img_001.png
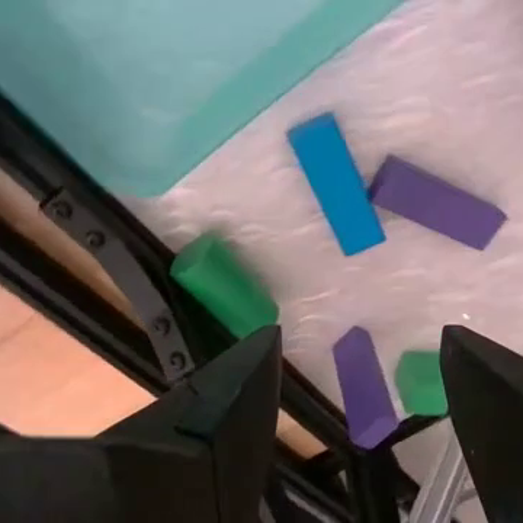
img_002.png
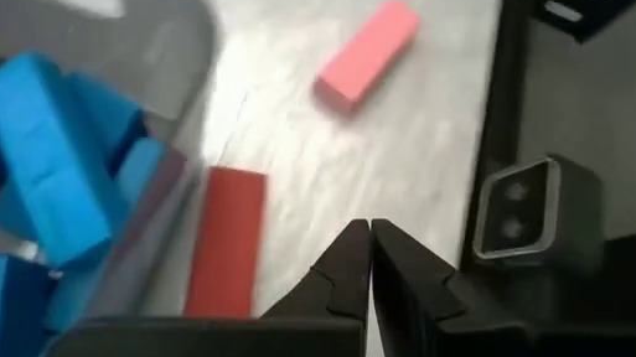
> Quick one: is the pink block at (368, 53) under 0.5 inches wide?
Nope
